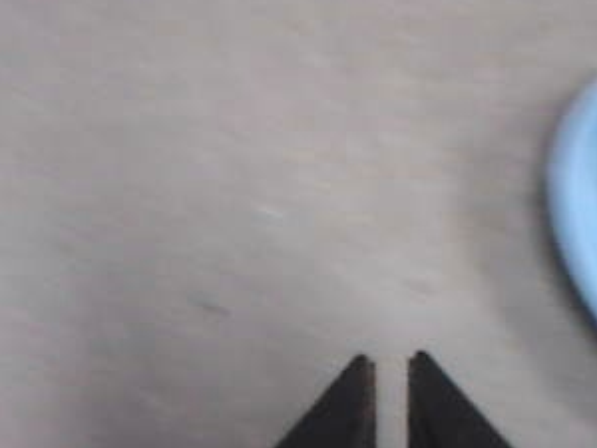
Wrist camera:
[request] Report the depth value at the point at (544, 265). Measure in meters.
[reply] approx. 0.342 m
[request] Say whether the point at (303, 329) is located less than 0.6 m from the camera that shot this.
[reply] yes
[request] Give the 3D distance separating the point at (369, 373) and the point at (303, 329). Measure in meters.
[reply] approx. 0.193 m
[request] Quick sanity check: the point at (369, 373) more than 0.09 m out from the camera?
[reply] yes
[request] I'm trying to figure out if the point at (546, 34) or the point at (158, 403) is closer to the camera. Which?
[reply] the point at (158, 403)
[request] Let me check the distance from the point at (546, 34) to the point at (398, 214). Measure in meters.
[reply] approx. 0.136 m
